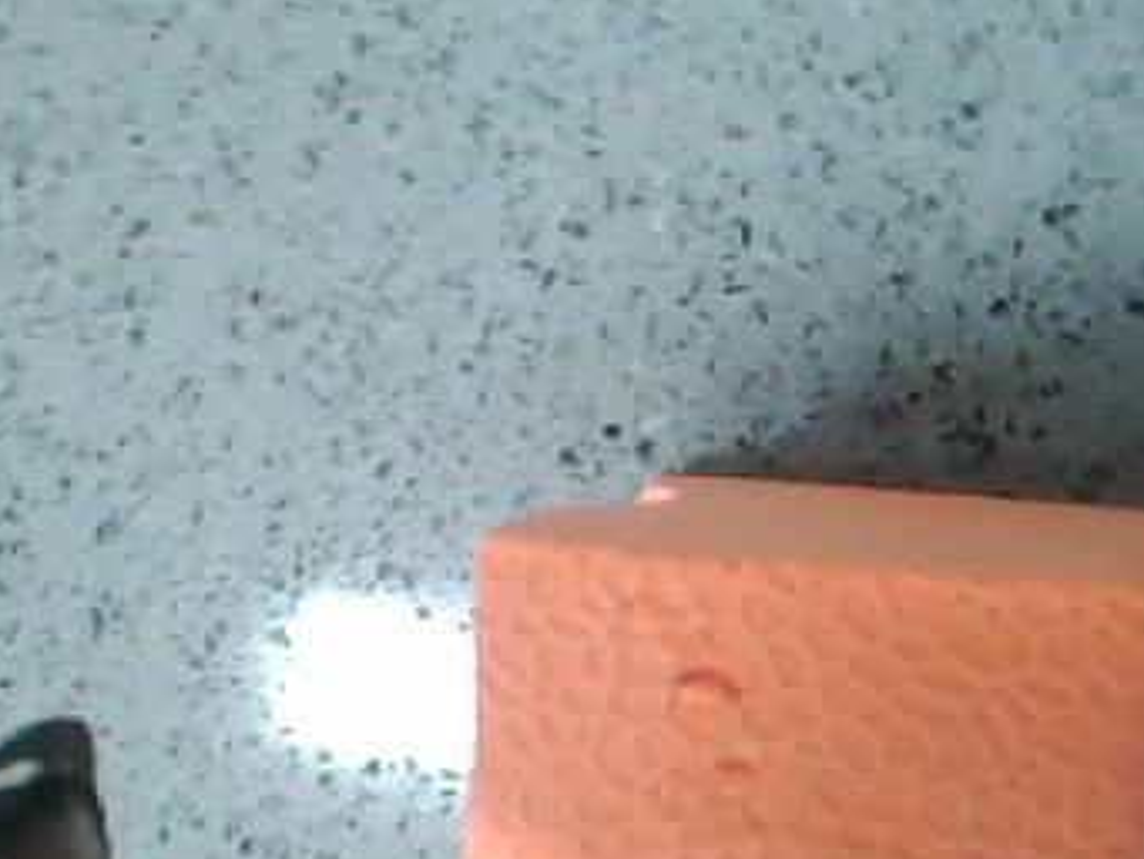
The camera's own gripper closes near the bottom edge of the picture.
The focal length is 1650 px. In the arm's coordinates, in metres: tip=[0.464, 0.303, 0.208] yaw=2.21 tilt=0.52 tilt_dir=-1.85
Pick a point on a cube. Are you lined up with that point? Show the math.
Cube: at (813, 840)
Spot straight below the gripper: (791, 764)
Error right in the image: about 0.002 m
Error up in the image: about -0.006 m
Image right, in the arm's axes = (cos(yaw), sin(yaw)) = (cos(2.21), sin(2.21)) = (-0.597, 0.803)
Image up, in the arm's axes = (-sin(yaw), cos(yaw)) = (-0.803, -0.597)
Move = error right * image right + error up * image up = 0.002 * (-0.597, 0.803) + (-0.006) * (-0.803, -0.597) = (0.004, 0.005) m
New position = tip + move = (0.464, 0.303) + (0.004, 0.005) = (0.468, 0.308) m
Distance to move = sqrt(0.004^2 + 0.005^2) = 0.006 m
Lined up (within 0.02 m)? 0.006 < 0.02, so yes
